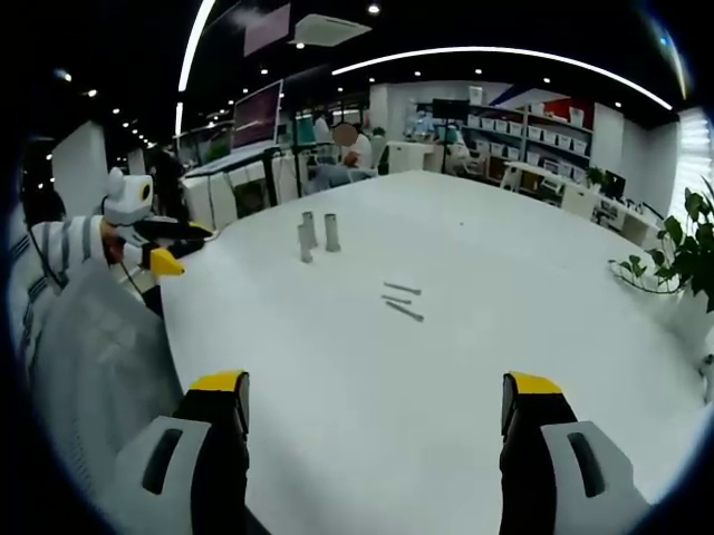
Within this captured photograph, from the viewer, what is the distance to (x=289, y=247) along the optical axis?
0.43m

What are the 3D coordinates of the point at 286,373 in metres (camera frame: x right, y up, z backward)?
(-0.081, -0.100, -0.209)

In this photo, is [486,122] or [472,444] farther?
[486,122]

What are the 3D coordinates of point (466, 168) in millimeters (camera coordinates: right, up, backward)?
(1863, 1951, -3879)

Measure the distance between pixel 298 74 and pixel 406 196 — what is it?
1.82 m

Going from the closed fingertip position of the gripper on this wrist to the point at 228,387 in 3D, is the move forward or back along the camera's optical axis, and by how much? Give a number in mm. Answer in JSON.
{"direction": "back", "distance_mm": 59}

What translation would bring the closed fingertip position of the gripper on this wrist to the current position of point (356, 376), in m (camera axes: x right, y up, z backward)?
(-0.015, -0.037, -0.084)

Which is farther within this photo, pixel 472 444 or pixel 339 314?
pixel 339 314

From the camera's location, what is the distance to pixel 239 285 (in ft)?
1.09

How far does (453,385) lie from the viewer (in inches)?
7.66

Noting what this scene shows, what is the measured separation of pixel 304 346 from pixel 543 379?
0.22 metres

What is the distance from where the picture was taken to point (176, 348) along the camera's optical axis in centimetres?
21.9

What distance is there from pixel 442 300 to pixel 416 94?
6235 mm

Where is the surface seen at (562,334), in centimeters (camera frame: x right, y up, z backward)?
(25.6, -8.2, -22.5)

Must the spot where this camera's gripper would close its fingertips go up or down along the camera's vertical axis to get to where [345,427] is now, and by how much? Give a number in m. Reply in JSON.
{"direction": "down", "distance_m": 0.067}

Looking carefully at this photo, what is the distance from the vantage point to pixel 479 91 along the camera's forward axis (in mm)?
3637

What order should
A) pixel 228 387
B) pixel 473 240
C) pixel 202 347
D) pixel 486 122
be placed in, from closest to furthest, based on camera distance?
pixel 228 387, pixel 202 347, pixel 473 240, pixel 486 122

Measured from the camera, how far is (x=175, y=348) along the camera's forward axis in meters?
0.22

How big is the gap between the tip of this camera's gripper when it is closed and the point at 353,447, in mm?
82

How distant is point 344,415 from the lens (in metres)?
0.17

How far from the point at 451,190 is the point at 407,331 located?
70.8cm

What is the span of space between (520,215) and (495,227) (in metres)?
0.19

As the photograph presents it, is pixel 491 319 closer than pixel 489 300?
Yes

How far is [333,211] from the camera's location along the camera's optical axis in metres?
0.59

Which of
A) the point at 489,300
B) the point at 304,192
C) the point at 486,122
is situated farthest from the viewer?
the point at 486,122

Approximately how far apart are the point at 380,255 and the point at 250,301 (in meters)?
0.22

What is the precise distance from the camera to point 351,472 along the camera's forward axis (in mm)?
131
